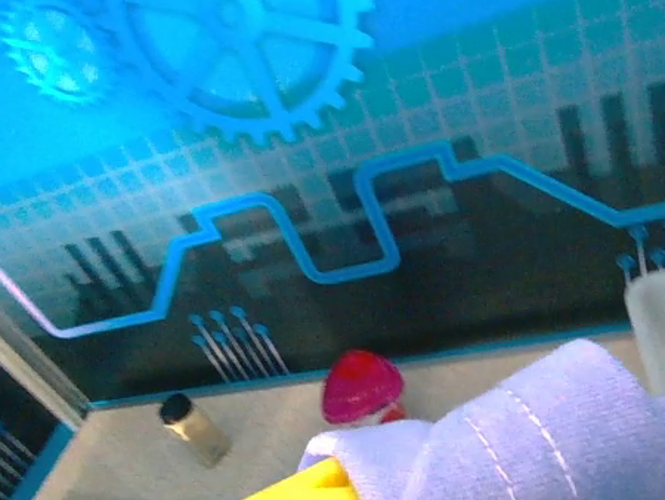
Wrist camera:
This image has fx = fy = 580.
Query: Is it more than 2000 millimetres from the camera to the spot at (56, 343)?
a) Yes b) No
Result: b
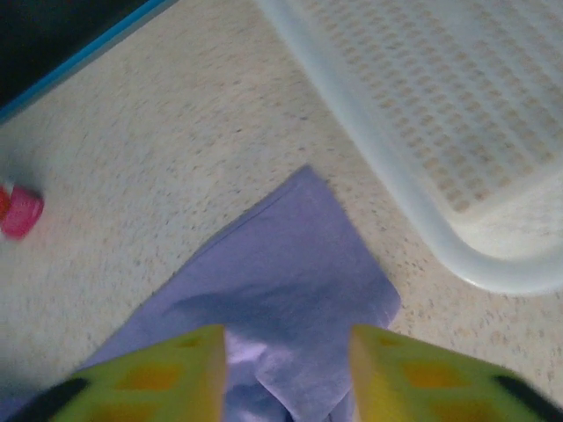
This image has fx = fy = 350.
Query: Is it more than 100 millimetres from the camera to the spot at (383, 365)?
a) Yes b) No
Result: b
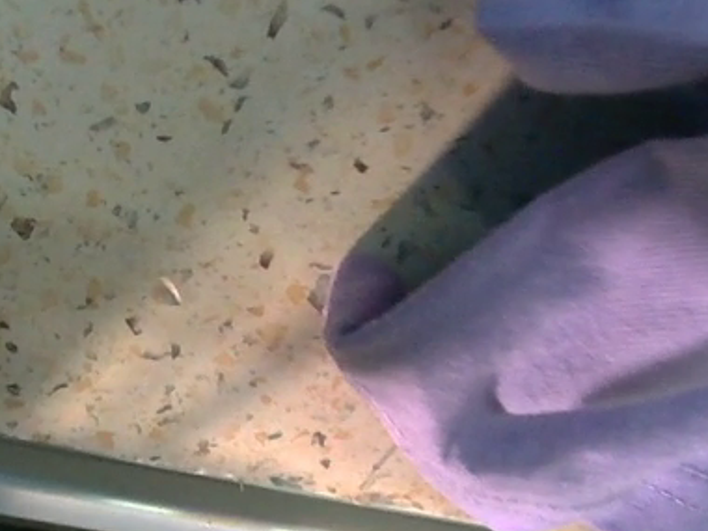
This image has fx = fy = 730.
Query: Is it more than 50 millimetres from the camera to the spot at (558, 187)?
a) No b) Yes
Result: b
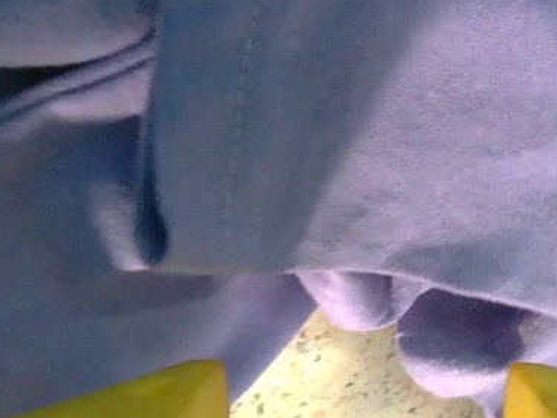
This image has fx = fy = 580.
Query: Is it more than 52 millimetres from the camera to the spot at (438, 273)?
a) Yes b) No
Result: a
